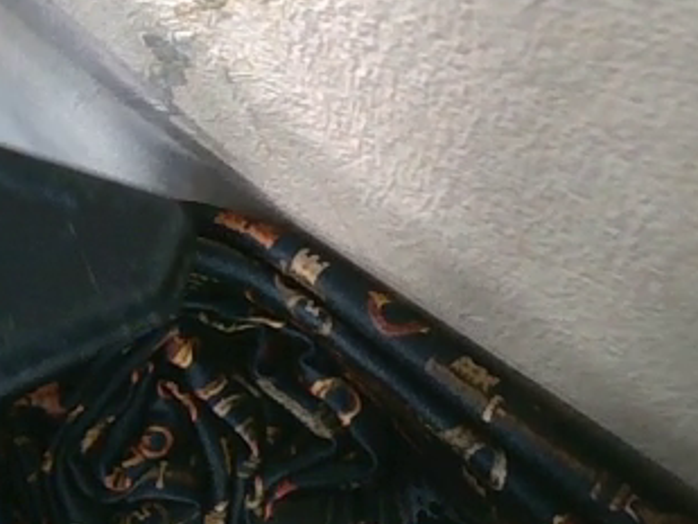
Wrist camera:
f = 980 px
the surface at (687, 186) distance from viewpoint: 6.0 cm.
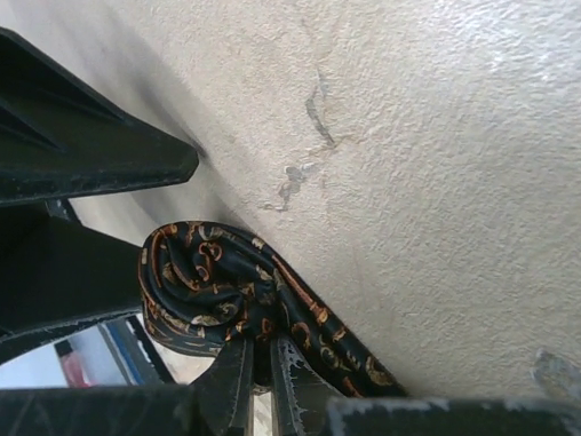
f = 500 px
the surface at (397, 354) distance from viewpoint: 11.5 cm.
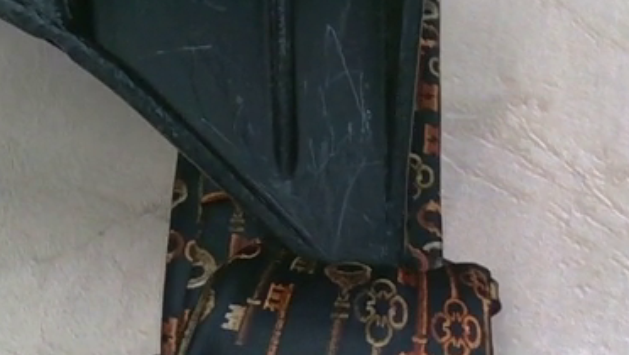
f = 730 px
the surface at (58, 120) distance from viewpoint: 19.0 cm.
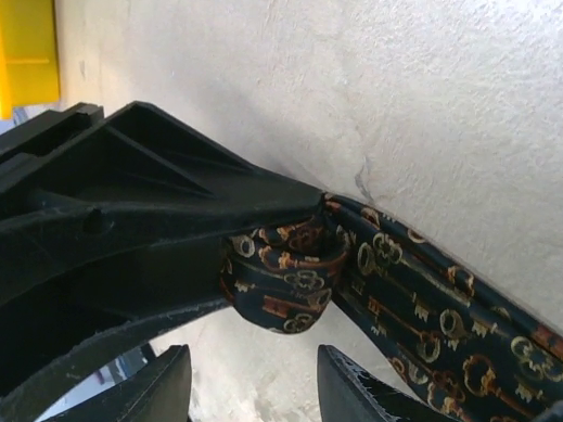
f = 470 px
the surface at (542, 374) distance from viewpoint: 11.5 cm.
